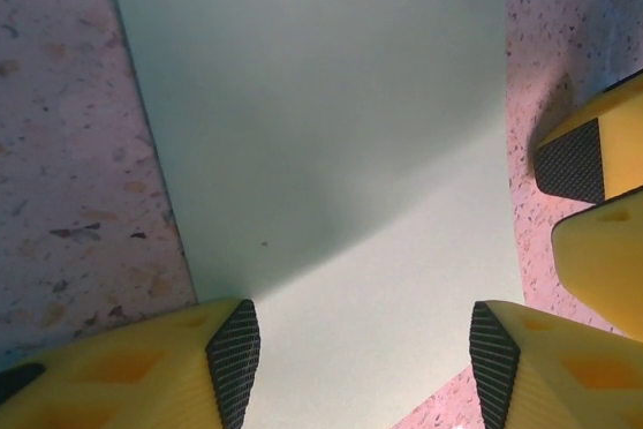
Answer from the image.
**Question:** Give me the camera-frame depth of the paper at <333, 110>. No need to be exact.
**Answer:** 96mm

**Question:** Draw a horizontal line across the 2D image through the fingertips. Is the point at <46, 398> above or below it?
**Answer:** below

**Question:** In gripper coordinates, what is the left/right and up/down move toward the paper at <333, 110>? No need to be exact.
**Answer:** left: 6mm / up: 38mm

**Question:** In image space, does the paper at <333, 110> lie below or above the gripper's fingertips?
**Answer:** above

